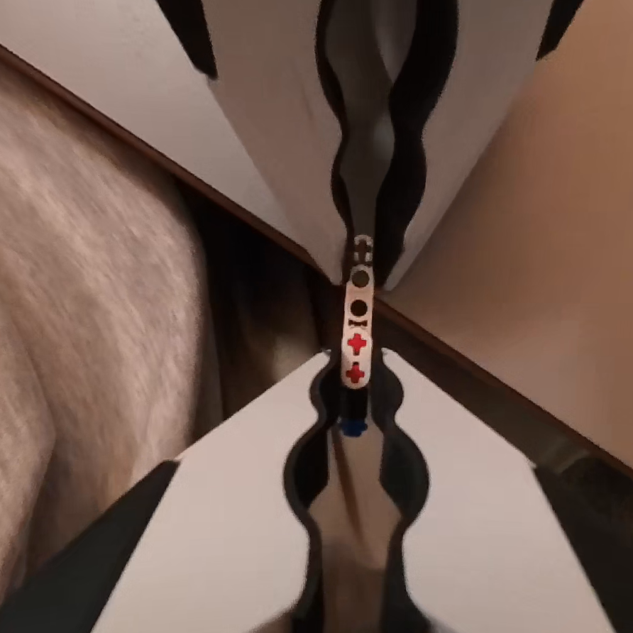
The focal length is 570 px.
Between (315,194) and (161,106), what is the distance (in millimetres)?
67

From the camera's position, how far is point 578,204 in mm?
159

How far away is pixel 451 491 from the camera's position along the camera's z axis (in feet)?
0.28

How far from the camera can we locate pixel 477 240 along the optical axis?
0.529 feet

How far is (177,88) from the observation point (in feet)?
0.56

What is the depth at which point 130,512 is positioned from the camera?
0.08 m

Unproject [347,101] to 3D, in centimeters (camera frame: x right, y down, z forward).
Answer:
(1.0, -5.7, 16.7)

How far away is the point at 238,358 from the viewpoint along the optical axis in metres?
0.23

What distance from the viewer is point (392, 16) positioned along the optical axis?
0.549ft

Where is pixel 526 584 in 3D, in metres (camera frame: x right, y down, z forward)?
(0.027, 0.035, 0.067)

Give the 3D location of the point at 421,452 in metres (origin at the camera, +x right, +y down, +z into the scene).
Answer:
(0.018, 0.024, 0.094)

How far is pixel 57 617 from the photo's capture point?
0.07 metres

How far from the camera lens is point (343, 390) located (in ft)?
0.46
